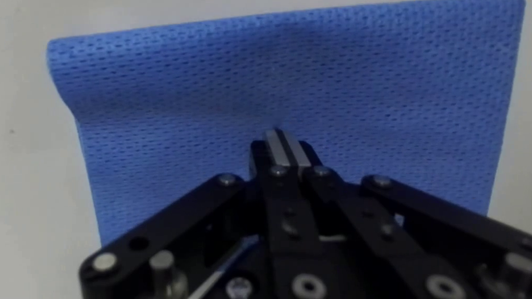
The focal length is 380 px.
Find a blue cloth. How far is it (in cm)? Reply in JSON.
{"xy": [379, 78], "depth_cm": 15.9}
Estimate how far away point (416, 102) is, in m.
0.165
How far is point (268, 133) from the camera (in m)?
0.166
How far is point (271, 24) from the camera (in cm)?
14.7
